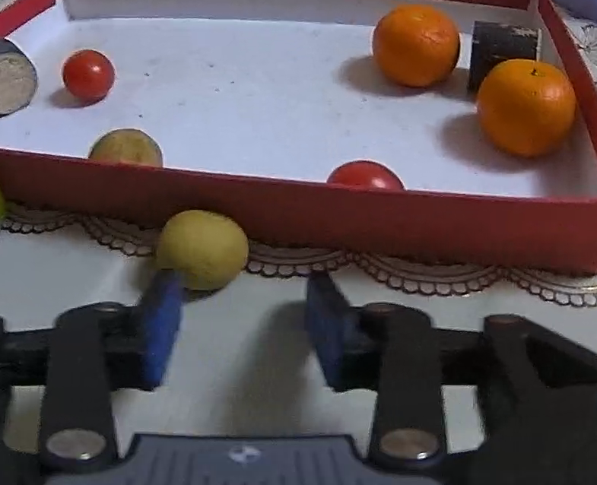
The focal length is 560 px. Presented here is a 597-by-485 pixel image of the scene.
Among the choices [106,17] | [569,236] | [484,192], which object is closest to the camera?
[569,236]

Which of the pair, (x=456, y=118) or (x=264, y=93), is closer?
(x=456, y=118)

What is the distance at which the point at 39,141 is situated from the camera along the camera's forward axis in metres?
0.243

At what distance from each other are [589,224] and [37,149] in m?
0.228

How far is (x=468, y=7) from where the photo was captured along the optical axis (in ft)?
0.967

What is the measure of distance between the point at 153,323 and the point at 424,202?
0.093 meters

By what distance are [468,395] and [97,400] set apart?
0.336 feet

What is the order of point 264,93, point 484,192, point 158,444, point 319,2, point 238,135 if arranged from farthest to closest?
point 319,2 > point 264,93 > point 238,135 > point 484,192 > point 158,444

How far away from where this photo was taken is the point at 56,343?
0.082 metres

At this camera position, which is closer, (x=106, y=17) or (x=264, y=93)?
(x=264, y=93)

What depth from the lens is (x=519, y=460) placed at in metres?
0.058

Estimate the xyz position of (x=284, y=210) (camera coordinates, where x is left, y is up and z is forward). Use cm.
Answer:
(0.4, 1.0, 17.6)

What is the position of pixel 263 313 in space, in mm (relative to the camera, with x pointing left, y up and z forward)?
(11, -22, 176)

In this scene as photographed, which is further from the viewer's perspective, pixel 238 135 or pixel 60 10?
pixel 60 10

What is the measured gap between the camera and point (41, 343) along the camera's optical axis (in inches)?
3.49

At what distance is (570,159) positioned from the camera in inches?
8.48

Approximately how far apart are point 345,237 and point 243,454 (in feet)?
0.413

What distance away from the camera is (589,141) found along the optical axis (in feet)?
0.662

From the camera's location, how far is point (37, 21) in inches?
12.38

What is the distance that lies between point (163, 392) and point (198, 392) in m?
0.010

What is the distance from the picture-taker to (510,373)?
77 millimetres

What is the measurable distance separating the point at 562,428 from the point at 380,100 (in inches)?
8.41

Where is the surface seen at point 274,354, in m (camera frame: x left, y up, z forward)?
(0.006, -0.033, 0.165)
